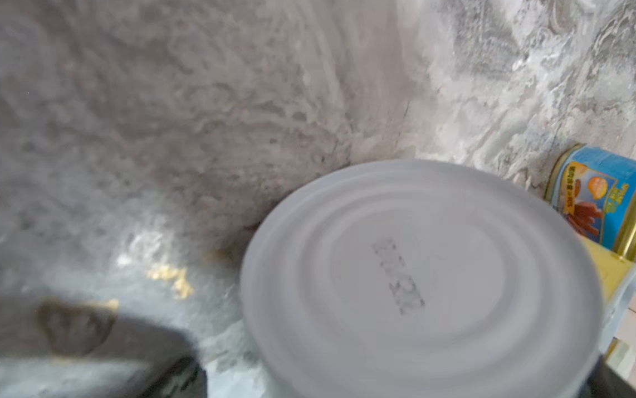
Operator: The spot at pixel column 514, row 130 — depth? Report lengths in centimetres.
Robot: About 16.4 centimetres from the camera.
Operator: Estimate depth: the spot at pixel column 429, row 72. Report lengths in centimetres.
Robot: I'd say 11.5 centimetres.
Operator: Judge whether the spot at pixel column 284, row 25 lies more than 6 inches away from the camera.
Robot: no
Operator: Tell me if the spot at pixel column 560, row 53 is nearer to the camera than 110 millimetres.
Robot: no
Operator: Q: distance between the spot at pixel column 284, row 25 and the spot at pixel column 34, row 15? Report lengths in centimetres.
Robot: roughly 4.2 centimetres
